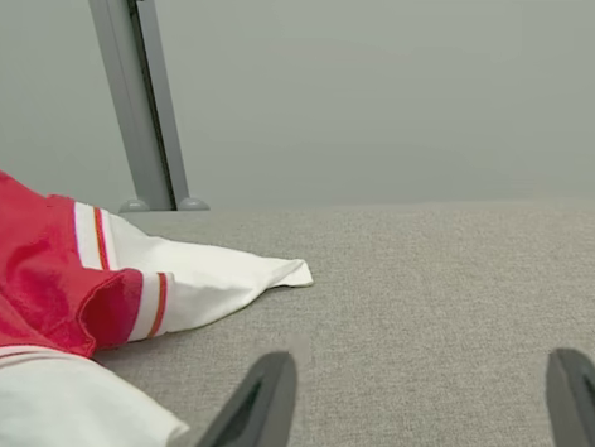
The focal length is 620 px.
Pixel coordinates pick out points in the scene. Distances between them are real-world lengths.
Q1. What's the straight distance from point x=474, y=6 over to point x=542, y=333?
A1. The straight-line distance between point x=474, y=6 and point x=542, y=333 is 548 millimeters.

Q2. How far from the camera would you say point x=96, y=226 is?
A2. From the lens, point x=96, y=226 is about 355 millimeters away.

Q3. Let me know the depth of point x=532, y=38.
A3. Point x=532, y=38 lies at roughly 761 millimeters from the camera.

Q4. How far back from the lens is point x=485, y=216?
A4. Judging by eye, point x=485, y=216 is 468 millimeters from the camera.

Q5. Estimate the true distance between point x=532, y=38 and point x=388, y=307.
A5. A string stretched from point x=532, y=38 to point x=388, y=307 would measure 556 millimeters.

Q6. Tell me if point x=474, y=6 is nearer to the camera than 300 millimeters. (Y/N)
A6. N

Q7. What's the camera depth reading for point x=542, y=333?
A7. From the viewpoint of this photo, point x=542, y=333 is 309 millimeters away.

